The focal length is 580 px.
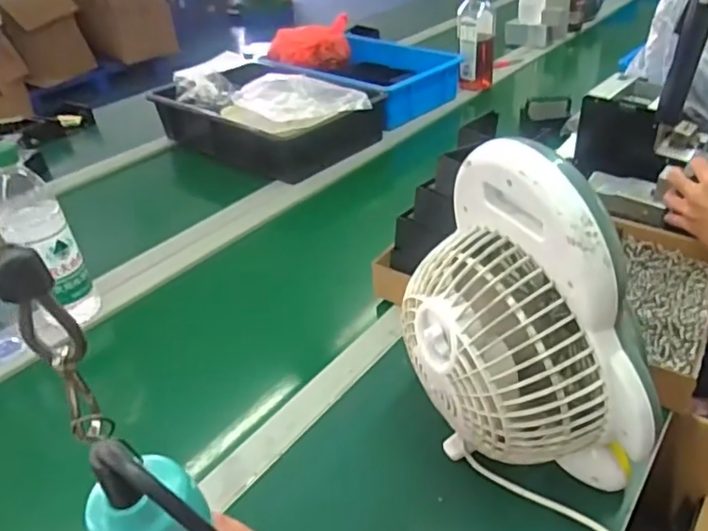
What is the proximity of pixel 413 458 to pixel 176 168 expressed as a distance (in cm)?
99.4

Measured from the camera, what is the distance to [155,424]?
3.044 ft

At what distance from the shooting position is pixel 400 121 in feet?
3.965

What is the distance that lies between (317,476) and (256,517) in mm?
66

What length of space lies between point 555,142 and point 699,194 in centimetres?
44.8

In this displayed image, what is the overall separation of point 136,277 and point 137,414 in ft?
0.676

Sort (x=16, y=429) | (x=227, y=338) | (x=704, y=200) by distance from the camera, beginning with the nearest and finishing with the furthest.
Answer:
(x=704, y=200) < (x=16, y=429) < (x=227, y=338)

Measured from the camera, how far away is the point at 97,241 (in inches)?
51.37

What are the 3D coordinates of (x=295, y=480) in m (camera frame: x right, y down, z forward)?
(-0.051, 0.197, 0.542)

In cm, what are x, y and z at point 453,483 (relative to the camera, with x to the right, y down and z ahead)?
(9.1, 19.8, 52.0)

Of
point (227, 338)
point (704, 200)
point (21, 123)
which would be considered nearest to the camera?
point (704, 200)

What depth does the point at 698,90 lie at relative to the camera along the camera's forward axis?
89.2 centimetres

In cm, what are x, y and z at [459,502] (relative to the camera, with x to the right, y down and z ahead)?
(9.4, 20.8, 50.1)

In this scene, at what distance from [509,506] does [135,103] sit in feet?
4.300

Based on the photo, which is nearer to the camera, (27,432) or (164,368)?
(27,432)

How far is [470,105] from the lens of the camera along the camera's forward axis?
1.310m

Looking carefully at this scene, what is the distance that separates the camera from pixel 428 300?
17.96 inches

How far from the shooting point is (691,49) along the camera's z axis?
74.1cm

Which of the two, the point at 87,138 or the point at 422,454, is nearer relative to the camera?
the point at 422,454

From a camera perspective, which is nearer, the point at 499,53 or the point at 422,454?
the point at 422,454

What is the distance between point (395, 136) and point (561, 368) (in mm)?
874

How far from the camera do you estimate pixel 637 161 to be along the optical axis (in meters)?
0.861

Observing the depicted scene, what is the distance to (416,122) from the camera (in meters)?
1.231
